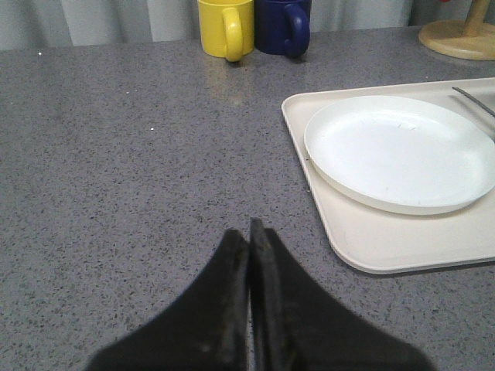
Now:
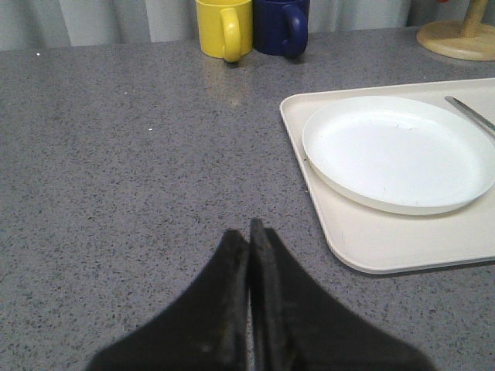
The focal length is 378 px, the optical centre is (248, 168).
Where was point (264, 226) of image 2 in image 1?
[265, 226]
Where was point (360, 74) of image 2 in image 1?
[361, 74]
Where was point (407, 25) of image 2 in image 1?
[409, 24]
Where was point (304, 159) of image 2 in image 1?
[306, 159]
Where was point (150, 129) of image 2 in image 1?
[152, 129]
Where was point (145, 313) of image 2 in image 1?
[147, 313]
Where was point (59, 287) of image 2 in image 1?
[61, 287]
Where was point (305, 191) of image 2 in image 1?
[308, 191]
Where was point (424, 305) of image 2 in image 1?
[427, 305]
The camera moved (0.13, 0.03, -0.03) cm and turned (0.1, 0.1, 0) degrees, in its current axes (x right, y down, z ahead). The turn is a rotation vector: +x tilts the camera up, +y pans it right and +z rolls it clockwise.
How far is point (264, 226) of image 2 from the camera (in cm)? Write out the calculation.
Match in image 1: (265, 226)
Lens distortion: small
Corrected for the turn = (265, 226) rotated by (-0.1, -0.1, 0) degrees = (264, 227)
Parallax in y = 227 − 226 = 1 px, too small to triangulate
Depth by eye ≈ 32.3 cm
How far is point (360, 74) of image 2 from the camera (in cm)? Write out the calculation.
Match in image 1: (361, 74)
Lens distortion: small
Corrected for the turn = (361, 74) rotated by (-0.1, -0.1, 0) degrees = (360, 75)
Parallax in y = 75 − 74 = 1 px, too small to triangulate
Depth by eye ≈ 54.8 cm
